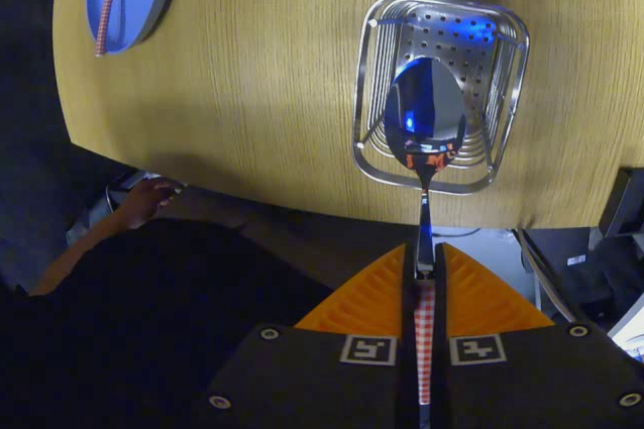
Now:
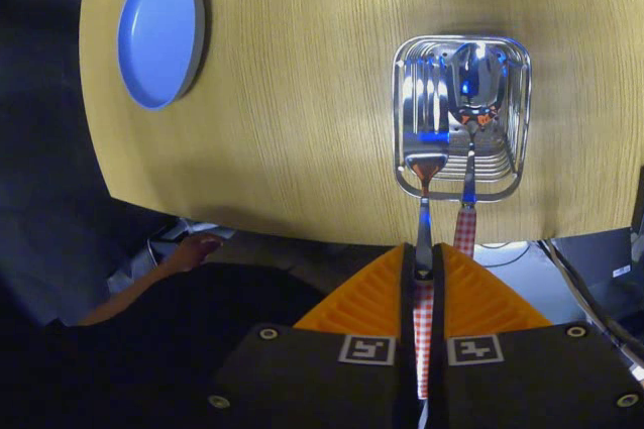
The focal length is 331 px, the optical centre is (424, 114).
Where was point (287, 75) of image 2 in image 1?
[252, 24]
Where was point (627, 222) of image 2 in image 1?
[595, 221]
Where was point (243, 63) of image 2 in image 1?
[209, 8]
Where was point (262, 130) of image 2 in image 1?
[221, 83]
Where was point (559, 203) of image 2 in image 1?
[530, 195]
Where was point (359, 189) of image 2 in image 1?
[315, 154]
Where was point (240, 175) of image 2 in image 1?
[195, 128]
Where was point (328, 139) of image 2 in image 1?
[287, 98]
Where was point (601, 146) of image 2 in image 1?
[580, 140]
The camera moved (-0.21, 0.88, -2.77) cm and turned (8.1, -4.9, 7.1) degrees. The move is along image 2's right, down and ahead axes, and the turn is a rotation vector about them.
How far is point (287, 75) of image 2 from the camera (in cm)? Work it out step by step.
Same point in image 1: (252, 24)
Lens distortion: too large to triangulate
Estimated depth ≈ 30.5 cm
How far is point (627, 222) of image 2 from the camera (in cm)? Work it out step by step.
Same point in image 1: (595, 221)
Lens distortion: too large to triangulate
Estimated depth ≈ 27.8 cm
